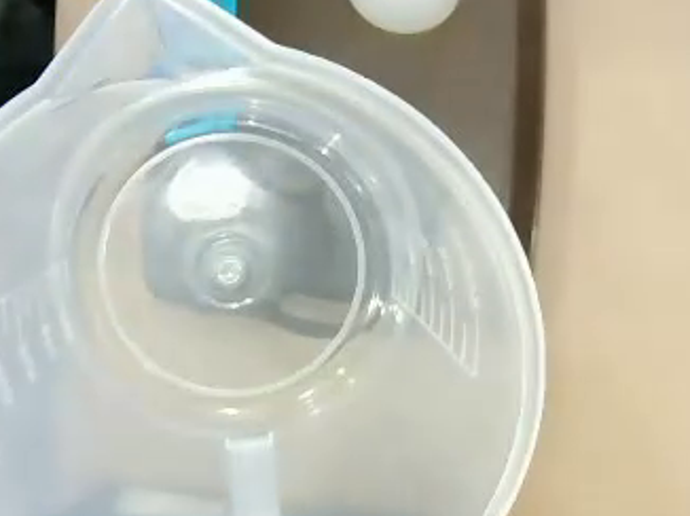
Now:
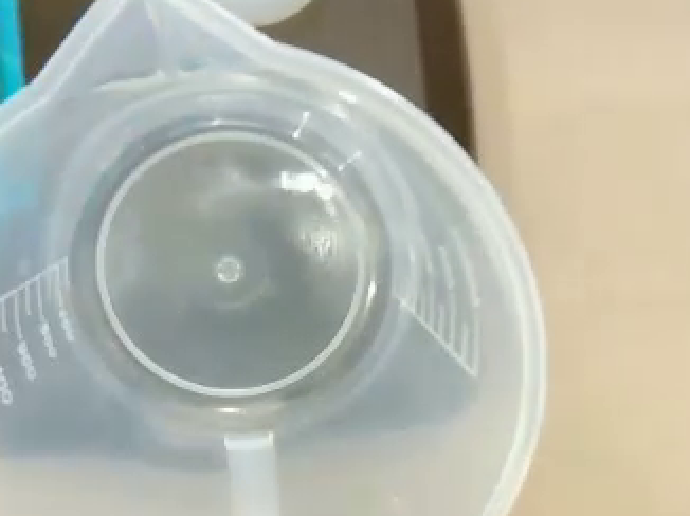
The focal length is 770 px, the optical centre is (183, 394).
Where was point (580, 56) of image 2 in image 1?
[636, 87]
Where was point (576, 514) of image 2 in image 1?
[590, 435]
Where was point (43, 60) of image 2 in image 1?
hidden
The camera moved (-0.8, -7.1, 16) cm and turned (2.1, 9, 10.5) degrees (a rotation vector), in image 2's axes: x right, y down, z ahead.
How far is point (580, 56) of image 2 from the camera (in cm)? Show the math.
Match in image 1: (636, 87)
Lens distortion: too large to triangulate
Depth by eye ≈ 35.6 cm
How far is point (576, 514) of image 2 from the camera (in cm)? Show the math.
Match in image 1: (590, 435)
Lens distortion: too large to triangulate
Depth by eye ≈ 42.2 cm
